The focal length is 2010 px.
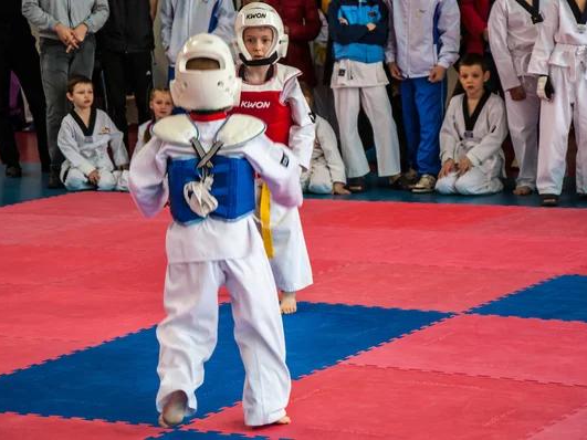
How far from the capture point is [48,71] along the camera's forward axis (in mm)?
19569

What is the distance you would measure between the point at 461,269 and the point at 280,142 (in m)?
2.35

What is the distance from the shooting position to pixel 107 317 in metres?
10.9

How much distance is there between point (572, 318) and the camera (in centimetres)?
1039

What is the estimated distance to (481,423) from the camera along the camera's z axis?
756 centimetres

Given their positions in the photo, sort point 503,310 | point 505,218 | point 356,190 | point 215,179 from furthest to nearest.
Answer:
point 356,190 > point 505,218 > point 503,310 > point 215,179

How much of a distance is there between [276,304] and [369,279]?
4.57 metres

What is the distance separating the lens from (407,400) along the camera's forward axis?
8101mm

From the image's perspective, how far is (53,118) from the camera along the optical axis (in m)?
19.8

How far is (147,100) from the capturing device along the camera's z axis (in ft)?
66.2

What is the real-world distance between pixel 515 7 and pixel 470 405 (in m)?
9.35

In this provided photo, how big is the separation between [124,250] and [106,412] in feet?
20.3

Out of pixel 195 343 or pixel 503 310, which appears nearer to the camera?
pixel 195 343

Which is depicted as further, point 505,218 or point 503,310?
point 505,218

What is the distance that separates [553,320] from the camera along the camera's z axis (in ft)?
34.0

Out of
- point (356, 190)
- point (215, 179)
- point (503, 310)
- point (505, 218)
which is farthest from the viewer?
point (356, 190)

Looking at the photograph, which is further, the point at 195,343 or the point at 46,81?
the point at 46,81

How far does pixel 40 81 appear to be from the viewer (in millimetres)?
20903

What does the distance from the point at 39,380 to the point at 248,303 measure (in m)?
1.69

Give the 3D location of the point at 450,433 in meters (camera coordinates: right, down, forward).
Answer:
(0.58, 0.79, 7.38)

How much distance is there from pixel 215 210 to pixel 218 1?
469 inches

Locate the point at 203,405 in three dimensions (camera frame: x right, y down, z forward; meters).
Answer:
(-0.36, 0.75, 8.14)

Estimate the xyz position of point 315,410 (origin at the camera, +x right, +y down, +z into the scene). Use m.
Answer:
(0.09, 0.76, 7.97)
